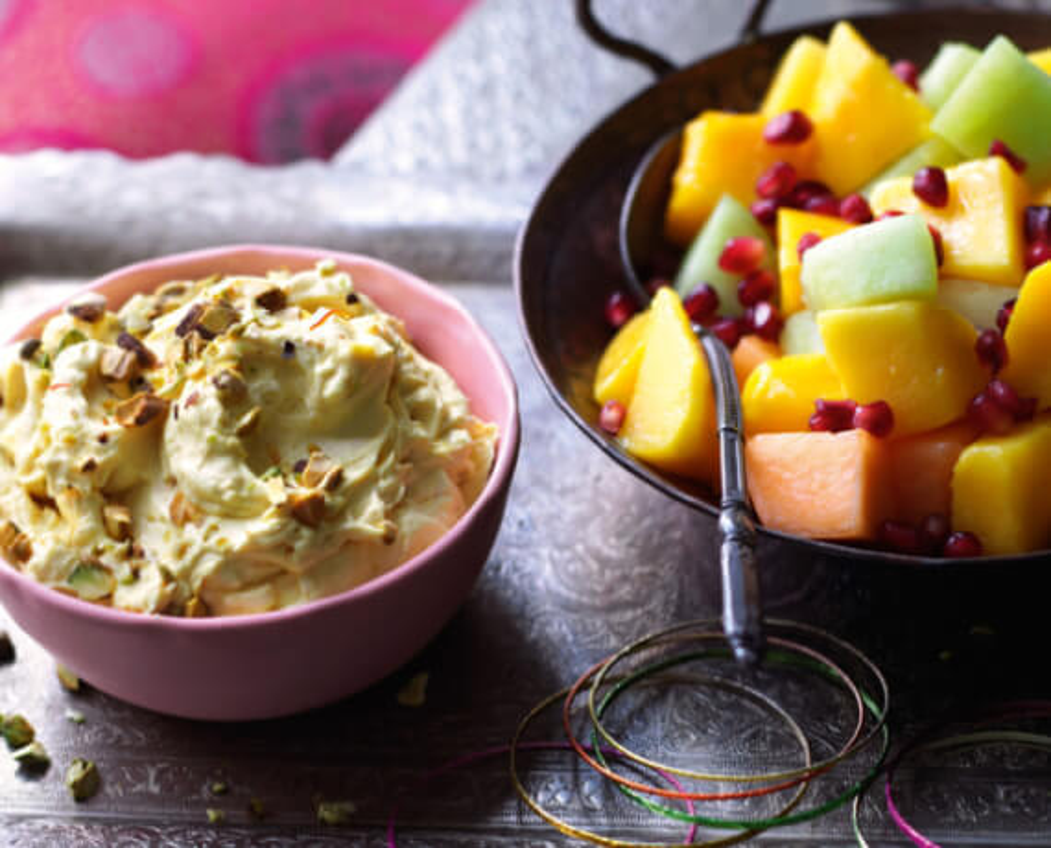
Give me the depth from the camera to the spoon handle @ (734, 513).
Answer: around 15.3 inches
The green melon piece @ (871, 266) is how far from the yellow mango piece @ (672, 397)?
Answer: around 2.0 inches
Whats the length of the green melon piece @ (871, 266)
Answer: around 1.1 inches
